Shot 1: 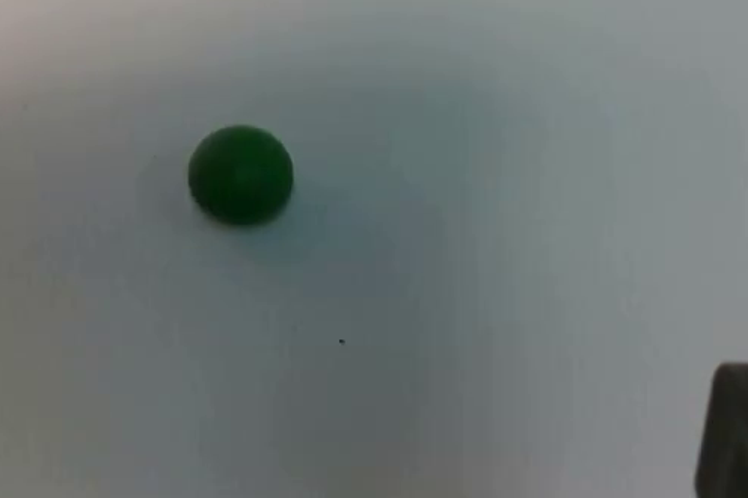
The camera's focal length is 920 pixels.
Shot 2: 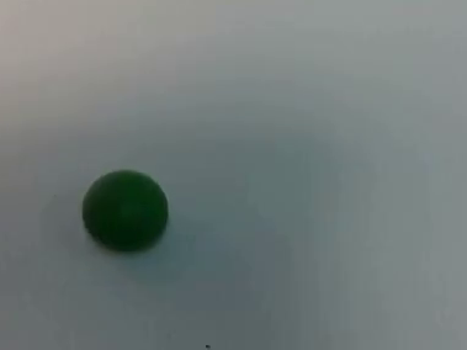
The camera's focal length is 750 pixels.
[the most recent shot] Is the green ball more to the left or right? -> left
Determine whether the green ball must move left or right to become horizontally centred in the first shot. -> right
